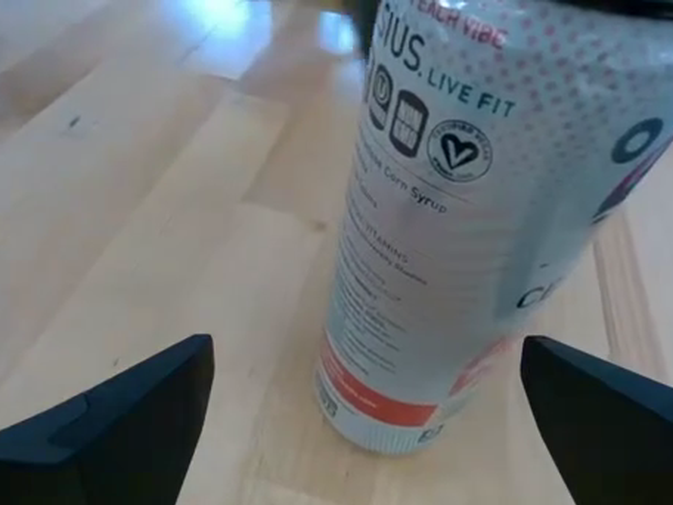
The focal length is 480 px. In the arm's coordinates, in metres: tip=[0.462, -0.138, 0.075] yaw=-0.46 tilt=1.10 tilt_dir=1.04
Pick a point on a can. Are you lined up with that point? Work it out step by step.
Can: at (532, 95)
Spot straight below the gripper: (319, 478)
Gap right in the image ≈ 0.012 m
Gap up in the image ≈ 0.004 m
Image right, in the arm's axes = (cos(yaw), sin(yaw)) = (cos(-0.46), sin(-0.46)) = (0.896, -0.444)
Image up, in the arm's axes = (-sin(yaw), cos(yaw)) = (0.444, 0.896)
Move = gap right × image right + gap up × image up = 0.012 × (0.896, -0.444) + 0.004 × (0.444, 0.896) = (0.013, -0.002) m
Target = tip + move = (0.462, -0.138) + (0.013, -0.002) = (0.475, -0.140) m
Distance to move = √(0.013² + (-0.002)²) = 0.013 m
Lined up (within 0.02 m)? 0.013 < 0.02, so yes
